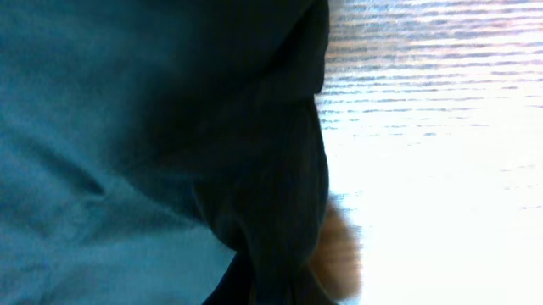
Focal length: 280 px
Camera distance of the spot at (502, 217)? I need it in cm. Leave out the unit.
11.4
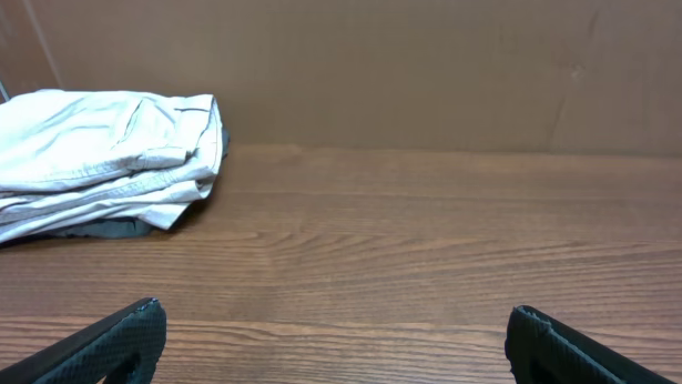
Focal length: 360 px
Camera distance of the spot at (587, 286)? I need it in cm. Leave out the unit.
34.9
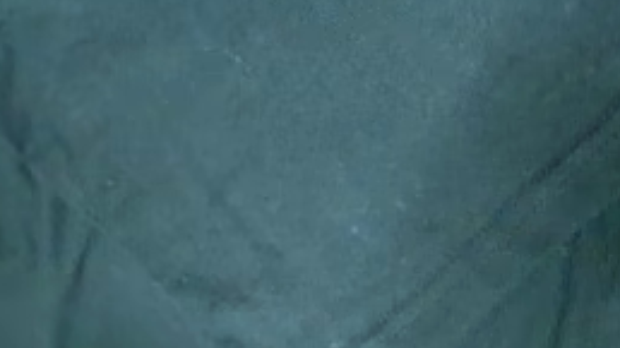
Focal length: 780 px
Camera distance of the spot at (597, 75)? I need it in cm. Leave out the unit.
21.2
